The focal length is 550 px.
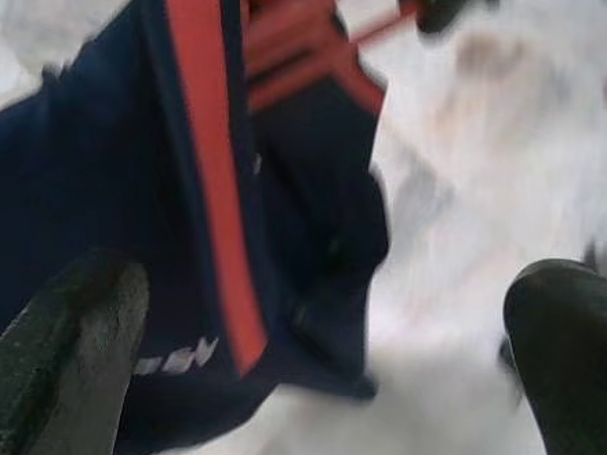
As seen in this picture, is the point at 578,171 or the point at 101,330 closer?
the point at 101,330

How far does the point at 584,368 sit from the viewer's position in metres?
0.076

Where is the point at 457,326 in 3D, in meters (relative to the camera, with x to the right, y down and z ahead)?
(0.220, 0.142, 0.792)

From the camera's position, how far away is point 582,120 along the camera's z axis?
89.9cm

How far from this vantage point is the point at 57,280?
0.083 metres

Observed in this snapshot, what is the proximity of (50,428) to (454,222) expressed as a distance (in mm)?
843

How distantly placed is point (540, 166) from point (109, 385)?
0.900m

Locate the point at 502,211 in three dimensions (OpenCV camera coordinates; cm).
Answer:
(30.4, -2.3, 85.7)

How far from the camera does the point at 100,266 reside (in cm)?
8.7

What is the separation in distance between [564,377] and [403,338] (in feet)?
2.410

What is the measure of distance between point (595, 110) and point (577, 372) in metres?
0.949

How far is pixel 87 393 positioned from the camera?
0.069 meters

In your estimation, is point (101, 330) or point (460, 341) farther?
point (460, 341)

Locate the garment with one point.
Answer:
(50, 235)

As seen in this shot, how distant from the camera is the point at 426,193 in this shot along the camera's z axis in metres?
0.886

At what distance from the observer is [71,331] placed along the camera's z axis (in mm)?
67

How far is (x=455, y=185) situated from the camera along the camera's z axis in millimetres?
884

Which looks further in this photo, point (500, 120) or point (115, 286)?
point (500, 120)
